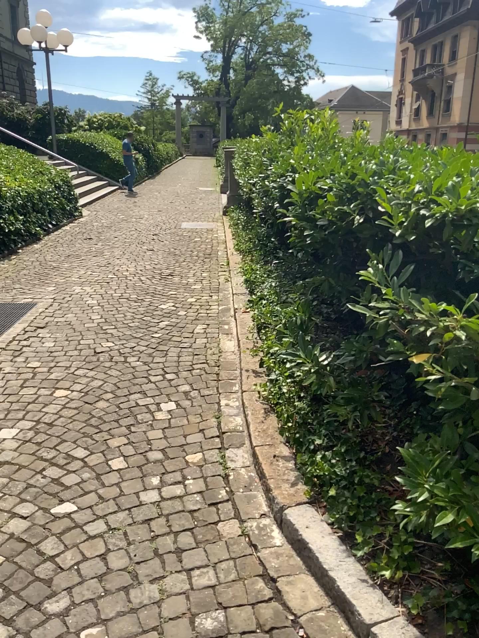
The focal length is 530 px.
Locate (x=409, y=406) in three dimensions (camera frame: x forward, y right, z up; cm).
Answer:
(263, 85, -47)

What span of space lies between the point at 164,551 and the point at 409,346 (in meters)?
1.20

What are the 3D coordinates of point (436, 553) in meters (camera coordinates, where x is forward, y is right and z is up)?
(1.79, 0.67, -0.82)

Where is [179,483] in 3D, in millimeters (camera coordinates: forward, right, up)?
(2434, -270, -788)

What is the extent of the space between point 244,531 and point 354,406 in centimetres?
71

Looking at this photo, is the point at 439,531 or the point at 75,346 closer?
the point at 439,531

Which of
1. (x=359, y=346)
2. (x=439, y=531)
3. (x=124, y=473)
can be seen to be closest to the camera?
(x=439, y=531)

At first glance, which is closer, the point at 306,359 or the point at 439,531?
the point at 439,531

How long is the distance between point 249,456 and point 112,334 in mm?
2010

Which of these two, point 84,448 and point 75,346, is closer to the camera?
point 84,448

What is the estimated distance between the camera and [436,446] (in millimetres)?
1594

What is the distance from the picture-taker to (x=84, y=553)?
2020 millimetres

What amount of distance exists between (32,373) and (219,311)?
68.0 inches

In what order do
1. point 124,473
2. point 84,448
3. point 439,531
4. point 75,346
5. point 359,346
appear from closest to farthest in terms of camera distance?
point 439,531 → point 359,346 → point 124,473 → point 84,448 → point 75,346

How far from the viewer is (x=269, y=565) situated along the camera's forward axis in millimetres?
1924

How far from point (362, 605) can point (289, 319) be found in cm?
135

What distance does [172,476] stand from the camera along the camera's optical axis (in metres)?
2.49

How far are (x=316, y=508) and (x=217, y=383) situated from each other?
1419mm

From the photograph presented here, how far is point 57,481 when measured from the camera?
8.02 feet

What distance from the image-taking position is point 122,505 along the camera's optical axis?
90.0 inches

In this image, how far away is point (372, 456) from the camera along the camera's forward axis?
2316 millimetres

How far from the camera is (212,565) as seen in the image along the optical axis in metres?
1.95

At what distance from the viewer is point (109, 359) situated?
3797 mm
